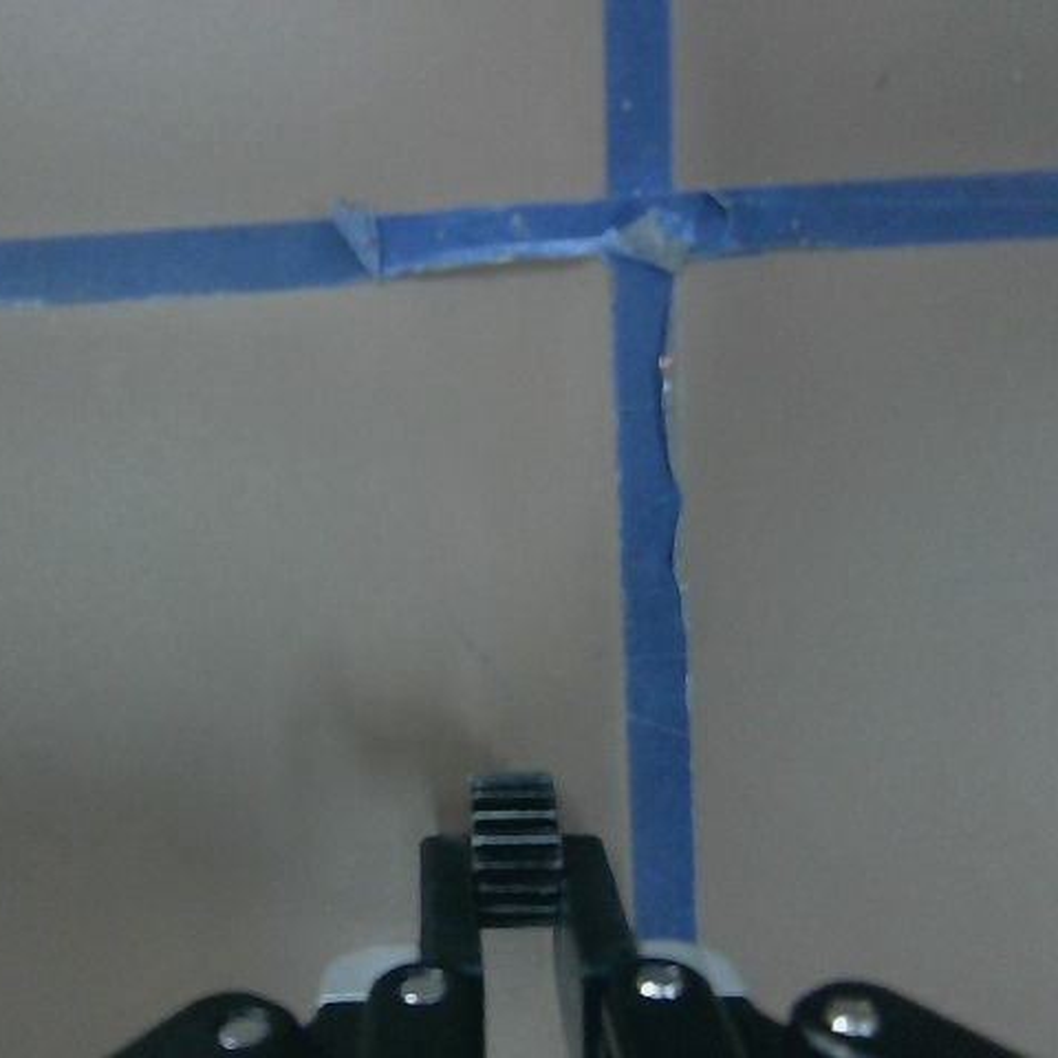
Query: Quick question, how long is the dark toothed gear at (x=516, y=843)? Give it in cm.
Result: around 2.2cm
